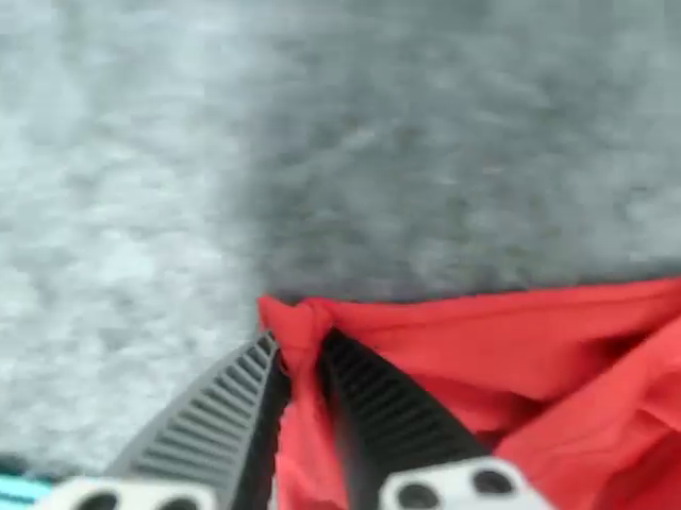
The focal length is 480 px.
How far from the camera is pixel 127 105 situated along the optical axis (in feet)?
0.315

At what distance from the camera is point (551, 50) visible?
9.5 cm

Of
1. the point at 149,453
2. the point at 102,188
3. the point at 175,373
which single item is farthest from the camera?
the point at 175,373

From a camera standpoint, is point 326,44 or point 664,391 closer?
point 326,44

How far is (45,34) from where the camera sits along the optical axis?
3.53 inches

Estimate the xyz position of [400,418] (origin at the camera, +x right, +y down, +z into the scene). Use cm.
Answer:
(1.2, 3.1, 9.3)

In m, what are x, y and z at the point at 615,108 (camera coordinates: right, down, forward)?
(0.058, -0.031, 0.101)

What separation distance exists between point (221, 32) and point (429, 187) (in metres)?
0.053

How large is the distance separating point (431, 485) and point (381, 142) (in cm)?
6.6

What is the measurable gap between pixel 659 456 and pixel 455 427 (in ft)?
0.265

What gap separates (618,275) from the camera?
11.7 centimetres

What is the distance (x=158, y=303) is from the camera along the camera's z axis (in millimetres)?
116

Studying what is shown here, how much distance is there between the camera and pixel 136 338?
0.395ft

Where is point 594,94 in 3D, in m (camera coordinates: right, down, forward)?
(0.053, -0.034, 0.100)

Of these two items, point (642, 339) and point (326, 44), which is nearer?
point (326, 44)

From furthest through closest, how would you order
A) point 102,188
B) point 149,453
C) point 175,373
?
point 175,373 > point 102,188 > point 149,453

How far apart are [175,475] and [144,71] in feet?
0.242

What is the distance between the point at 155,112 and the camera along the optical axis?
97 mm

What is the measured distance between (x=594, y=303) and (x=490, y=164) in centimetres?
4.3

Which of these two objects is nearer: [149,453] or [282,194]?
[149,453]

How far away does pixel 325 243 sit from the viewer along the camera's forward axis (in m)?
0.112

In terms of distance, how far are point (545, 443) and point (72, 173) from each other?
0.431 feet

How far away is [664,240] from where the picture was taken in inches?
4.55
